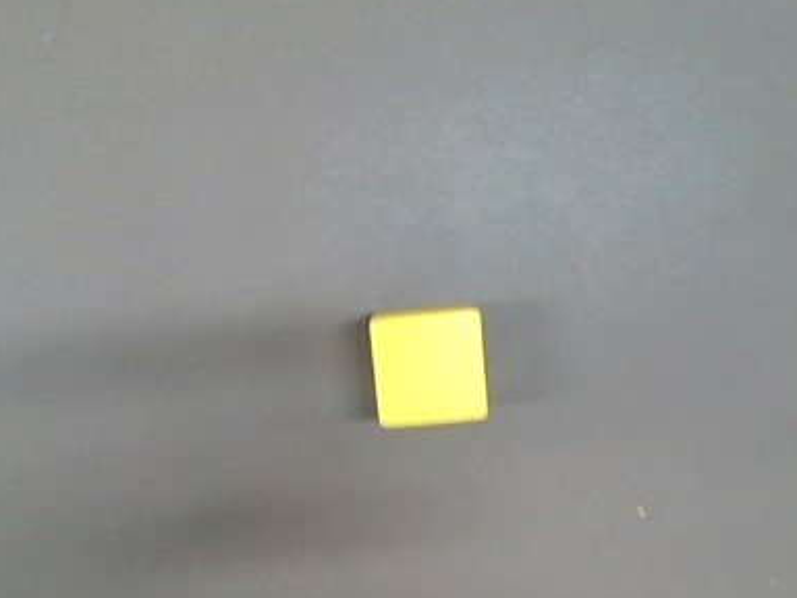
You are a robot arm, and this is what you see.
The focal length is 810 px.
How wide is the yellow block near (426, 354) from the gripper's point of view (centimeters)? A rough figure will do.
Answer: 5 centimeters
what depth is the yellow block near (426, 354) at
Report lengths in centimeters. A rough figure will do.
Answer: 36 centimeters
